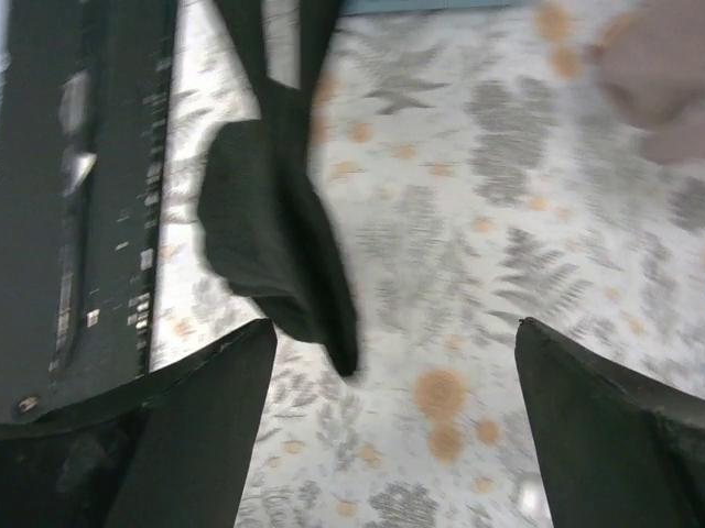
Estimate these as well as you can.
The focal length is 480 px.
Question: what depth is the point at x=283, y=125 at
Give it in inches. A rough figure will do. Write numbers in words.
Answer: Five inches

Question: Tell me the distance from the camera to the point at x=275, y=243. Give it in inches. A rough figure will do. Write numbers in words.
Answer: Five inches

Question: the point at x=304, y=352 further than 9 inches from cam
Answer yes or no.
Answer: Yes

